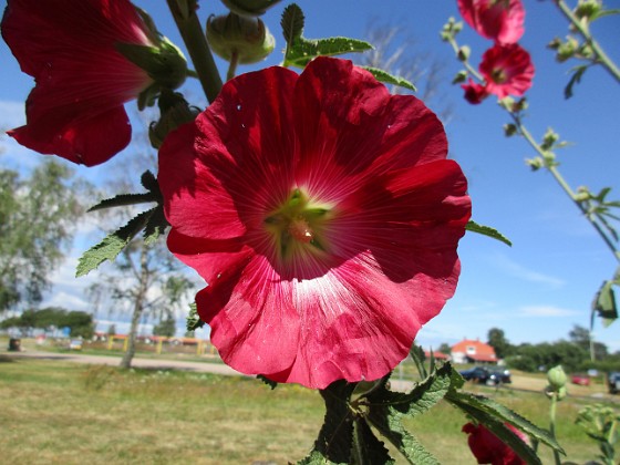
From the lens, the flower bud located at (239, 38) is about 279 millimetres away.
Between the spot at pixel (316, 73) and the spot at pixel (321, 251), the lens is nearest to the spot at pixel (316, 73).
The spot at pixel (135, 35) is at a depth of 269 millimetres.
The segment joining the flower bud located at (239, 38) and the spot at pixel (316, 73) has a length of 59 millimetres.
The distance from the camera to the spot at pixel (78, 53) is 265 millimetres.
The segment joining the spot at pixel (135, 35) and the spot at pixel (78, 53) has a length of 20 millimetres.
